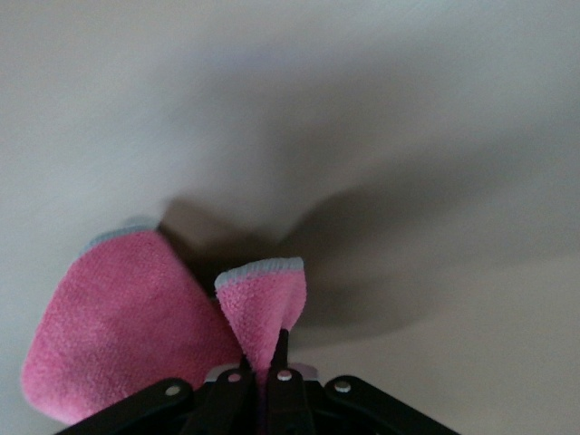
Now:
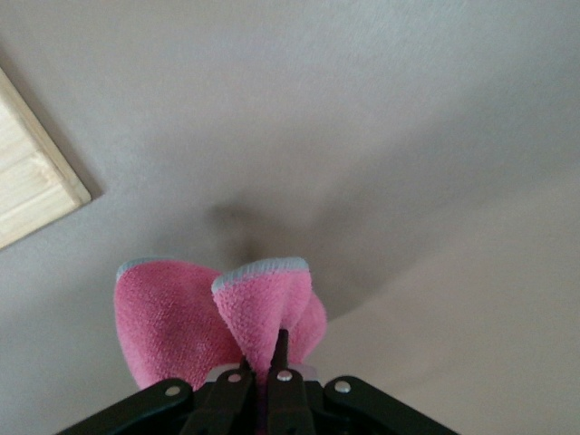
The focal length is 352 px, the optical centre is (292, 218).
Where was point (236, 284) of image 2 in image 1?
moved
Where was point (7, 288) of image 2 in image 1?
out of view
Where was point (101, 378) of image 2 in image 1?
out of view
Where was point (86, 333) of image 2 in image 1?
out of view
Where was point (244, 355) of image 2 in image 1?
on the gripper
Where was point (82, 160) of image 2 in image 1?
out of view
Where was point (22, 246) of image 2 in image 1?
out of view
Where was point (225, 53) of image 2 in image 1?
out of view
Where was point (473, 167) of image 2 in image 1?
hidden
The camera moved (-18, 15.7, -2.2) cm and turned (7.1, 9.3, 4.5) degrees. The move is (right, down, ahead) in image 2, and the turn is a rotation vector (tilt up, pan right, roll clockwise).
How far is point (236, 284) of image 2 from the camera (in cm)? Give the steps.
In image 1: it moved, so can't triangulate
Estimated depth ~ 14.5 cm
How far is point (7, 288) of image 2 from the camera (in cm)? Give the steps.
In image 1: out of view, so can't triangulate
Estimated depth ~ 25.4 cm
